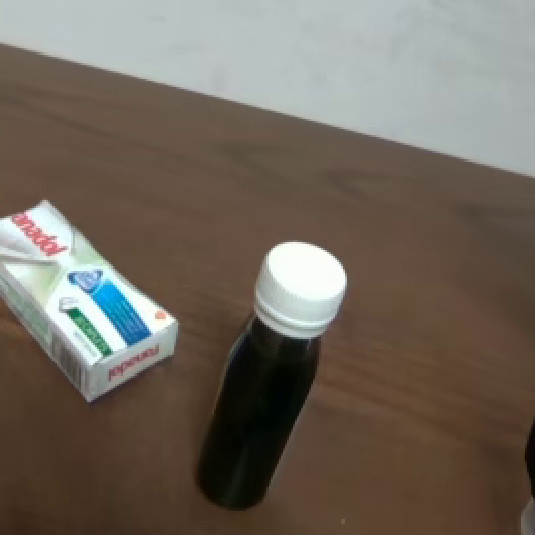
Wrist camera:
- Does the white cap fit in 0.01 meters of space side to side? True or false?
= False
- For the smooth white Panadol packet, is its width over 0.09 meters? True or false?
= False
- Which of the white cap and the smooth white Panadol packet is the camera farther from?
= smooth white Panadol packet
